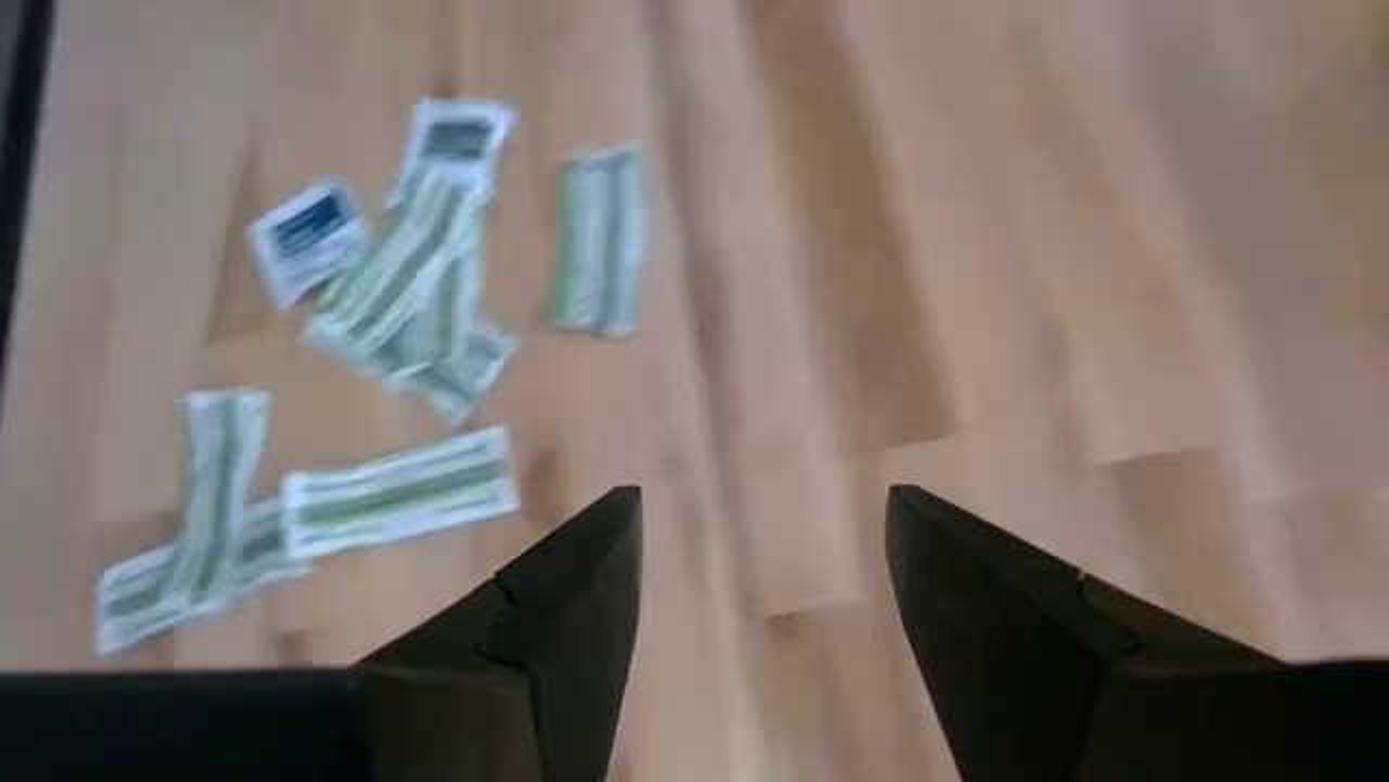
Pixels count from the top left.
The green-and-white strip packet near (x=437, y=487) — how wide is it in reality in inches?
1.3
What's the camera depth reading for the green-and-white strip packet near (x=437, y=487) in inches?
10.8
